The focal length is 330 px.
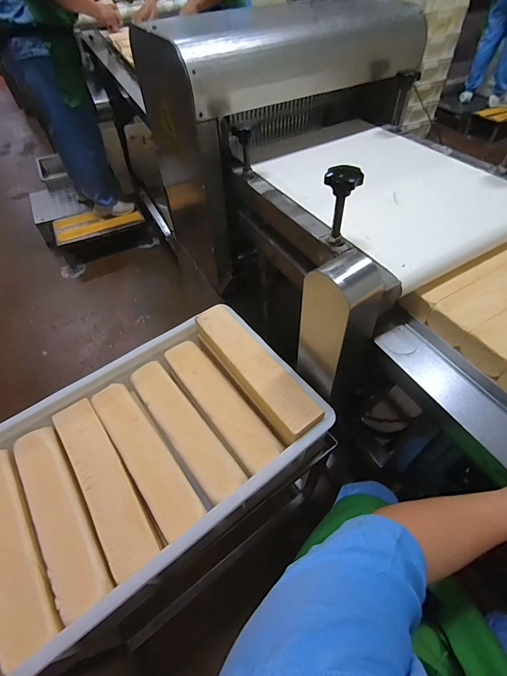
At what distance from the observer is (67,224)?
6.941 ft

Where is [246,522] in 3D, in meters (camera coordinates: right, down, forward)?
(-0.022, 0.622, 1.127)

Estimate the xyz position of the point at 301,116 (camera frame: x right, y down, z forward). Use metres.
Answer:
(0.159, -0.729, 1.100)

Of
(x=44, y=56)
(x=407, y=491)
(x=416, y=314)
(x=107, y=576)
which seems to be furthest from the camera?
(x=44, y=56)

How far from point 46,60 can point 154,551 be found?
2035 millimetres

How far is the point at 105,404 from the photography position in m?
0.711

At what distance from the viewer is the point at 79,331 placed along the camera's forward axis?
5.855 ft

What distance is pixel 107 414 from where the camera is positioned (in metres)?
0.694

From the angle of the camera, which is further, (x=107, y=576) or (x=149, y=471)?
(x=149, y=471)

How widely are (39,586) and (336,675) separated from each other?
570 millimetres

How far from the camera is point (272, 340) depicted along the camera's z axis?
3.525ft

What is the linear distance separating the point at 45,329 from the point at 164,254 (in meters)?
0.786

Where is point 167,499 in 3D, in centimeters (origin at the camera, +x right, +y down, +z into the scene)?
(-15.3, 28.9, 59.6)

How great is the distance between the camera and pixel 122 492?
0.606 m

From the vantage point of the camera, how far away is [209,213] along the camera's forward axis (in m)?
0.945

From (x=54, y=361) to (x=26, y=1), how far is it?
152.7 cm

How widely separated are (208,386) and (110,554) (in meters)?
0.337

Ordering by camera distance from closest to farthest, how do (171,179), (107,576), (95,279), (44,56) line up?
(107,576) < (171,179) < (44,56) < (95,279)

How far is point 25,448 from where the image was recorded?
0.665 meters

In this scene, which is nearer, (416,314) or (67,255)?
(416,314)

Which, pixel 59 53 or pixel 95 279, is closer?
pixel 59 53

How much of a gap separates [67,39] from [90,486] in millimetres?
1973

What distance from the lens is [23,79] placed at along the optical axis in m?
1.542
